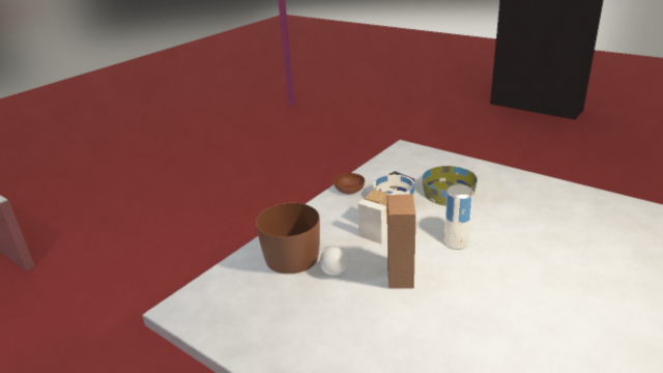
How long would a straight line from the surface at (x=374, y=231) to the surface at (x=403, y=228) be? 0.203 metres.
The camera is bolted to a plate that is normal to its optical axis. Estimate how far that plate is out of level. 61°.
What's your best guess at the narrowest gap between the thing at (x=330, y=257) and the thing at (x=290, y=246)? 0.017 metres.
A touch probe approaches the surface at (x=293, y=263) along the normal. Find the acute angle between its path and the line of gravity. 82°.
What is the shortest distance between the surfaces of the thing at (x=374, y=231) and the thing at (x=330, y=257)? 0.107 metres.
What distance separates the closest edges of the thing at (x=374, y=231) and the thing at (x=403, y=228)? 0.079 metres.
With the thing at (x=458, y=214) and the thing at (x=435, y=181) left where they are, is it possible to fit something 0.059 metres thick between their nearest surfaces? Yes.
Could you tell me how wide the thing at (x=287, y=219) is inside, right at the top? 0.130 metres.
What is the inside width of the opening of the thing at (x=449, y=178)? 0.132 metres.
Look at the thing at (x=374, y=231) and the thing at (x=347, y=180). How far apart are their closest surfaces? 0.158 metres.
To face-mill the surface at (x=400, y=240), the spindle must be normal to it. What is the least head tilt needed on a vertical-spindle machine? 90°.
